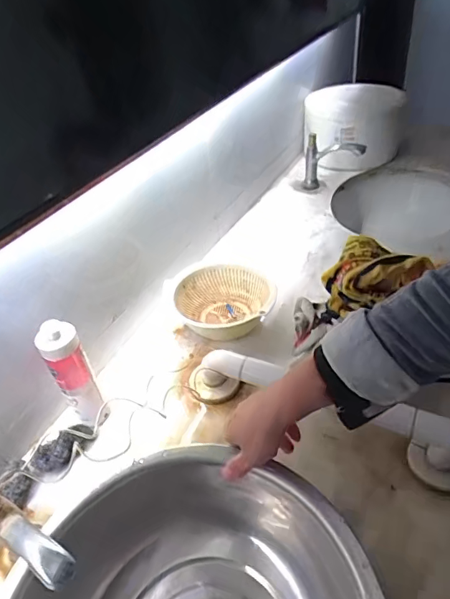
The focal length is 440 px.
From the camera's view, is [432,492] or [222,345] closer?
[432,492]

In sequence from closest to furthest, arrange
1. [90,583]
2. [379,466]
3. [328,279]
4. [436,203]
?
[90,583], [379,466], [328,279], [436,203]

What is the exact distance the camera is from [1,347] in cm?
54.9

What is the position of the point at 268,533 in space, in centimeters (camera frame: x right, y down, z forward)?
(5.0, 27.0, 50.9)

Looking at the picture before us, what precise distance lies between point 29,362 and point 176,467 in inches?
10.01

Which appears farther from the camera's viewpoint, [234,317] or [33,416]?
[234,317]

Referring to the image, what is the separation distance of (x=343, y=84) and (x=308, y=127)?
0.14 m

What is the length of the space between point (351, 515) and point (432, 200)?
0.79m

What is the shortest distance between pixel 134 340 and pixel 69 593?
37.7 centimetres

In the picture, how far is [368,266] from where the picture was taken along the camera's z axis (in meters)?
0.62

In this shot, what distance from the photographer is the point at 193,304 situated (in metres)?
0.79

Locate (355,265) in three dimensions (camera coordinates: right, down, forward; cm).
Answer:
(18.7, -4.9, 63.3)

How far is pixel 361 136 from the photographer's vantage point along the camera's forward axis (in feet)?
3.79

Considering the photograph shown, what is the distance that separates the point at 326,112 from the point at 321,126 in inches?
3.43

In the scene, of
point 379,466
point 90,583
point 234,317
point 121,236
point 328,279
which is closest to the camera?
point 90,583

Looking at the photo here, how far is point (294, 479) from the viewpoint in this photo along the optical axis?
0.47 meters

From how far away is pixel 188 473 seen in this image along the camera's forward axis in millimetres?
523

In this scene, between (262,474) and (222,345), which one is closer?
(262,474)

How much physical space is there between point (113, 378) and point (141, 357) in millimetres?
56

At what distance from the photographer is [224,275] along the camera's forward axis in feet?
2.64

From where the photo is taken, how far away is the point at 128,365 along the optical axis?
742mm

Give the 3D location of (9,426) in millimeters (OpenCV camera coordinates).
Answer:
(-281, 165, 574)

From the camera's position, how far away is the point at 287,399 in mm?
415
